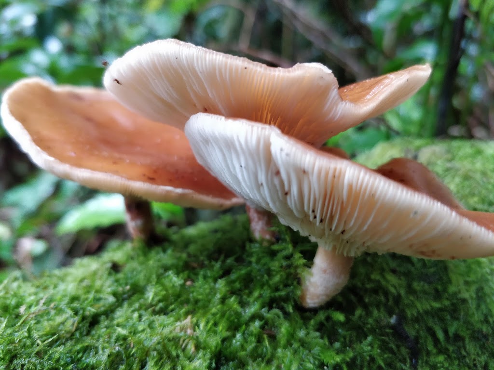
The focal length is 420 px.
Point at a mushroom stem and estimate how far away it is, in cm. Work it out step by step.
Pixel: (325, 277)
Endpoints: (306, 307), (340, 254)
Apparent span = √((340 − 306)² + (307 − 254)²) = 63 px
Actual span ≈ 1.5 cm
Depth = focal length × actual span ÷ apparent span = 420 × 1.5 ÷ 63 = 10.0 cm
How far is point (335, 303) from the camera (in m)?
0.106
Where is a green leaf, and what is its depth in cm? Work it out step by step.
Pixel: (94, 214)
Endpoints: (55, 229), (124, 204)
Apparent span = √((124 − 55)² + (229 − 204)²) = 73 px
Actual span ≈ 3.2 cm
Depth = focal length × actual span ÷ apparent span = 420 × 3.2 ÷ 73 = 18.4 cm
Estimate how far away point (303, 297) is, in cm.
10.5
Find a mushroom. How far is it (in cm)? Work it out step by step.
Pixel: (251, 93)
Endpoints: (103, 81), (407, 98)
Apparent span = √((407 − 103)² + (98 − 81)²) = 304 px
Actual span ≈ 6.5 cm
Depth = focal length × actual span ÷ apparent span = 420 × 6.5 ÷ 304 = 9.0 cm
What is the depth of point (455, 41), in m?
0.169
